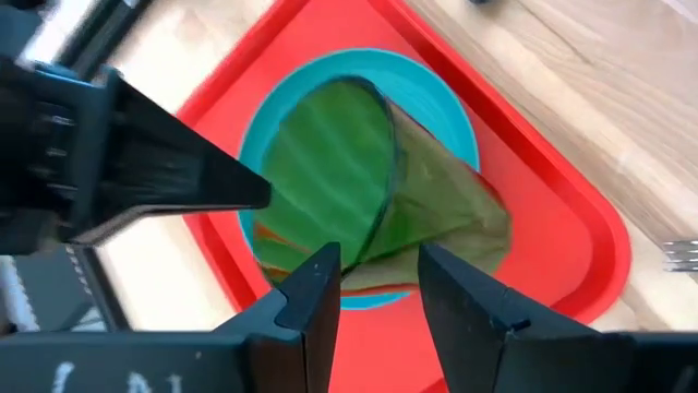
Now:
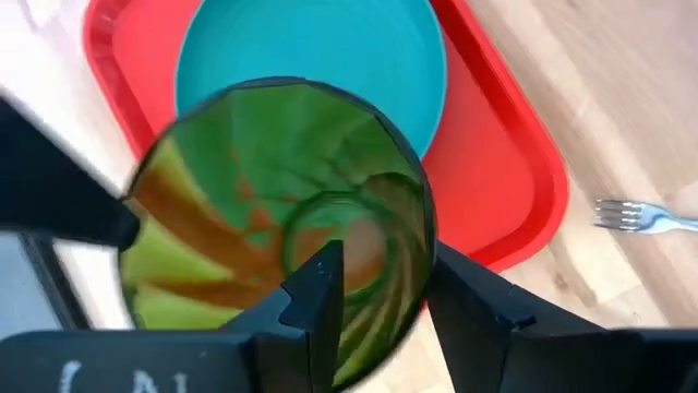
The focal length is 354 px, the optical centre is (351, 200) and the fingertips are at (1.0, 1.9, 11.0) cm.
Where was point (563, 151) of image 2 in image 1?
[614, 197]
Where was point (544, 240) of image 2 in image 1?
[615, 292]
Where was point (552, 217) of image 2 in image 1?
[618, 267]
